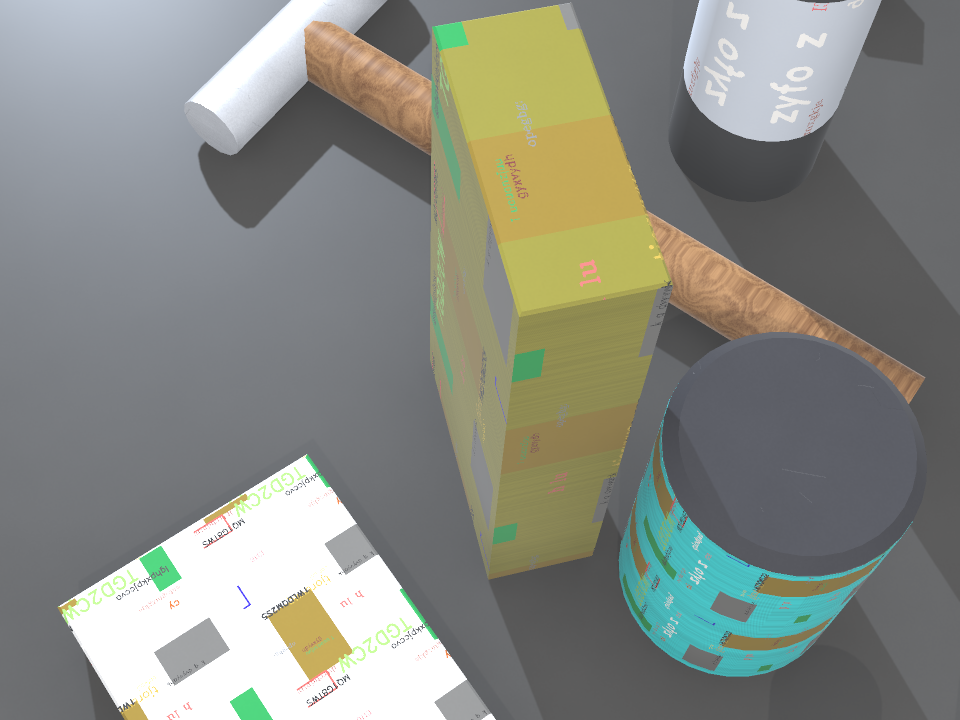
Q: Tell me if the can located at (768,501) is farther away than the box located at (535,282). Answer yes or no.
A: Yes
Q: what depth is the surface at (279,409) at
Answer in millimetres.
A: 522
Q: the surface at (651,562) vs the surface at (290,372), which is further away
A: surface at (290,372)
Q: Give me the depth of the surface at (431,477). Answer in millimetres.
A: 512
Q: Q: distance between the can located at (768,501) and the box located at (535,282)? Answer in millimetres.
A: 104
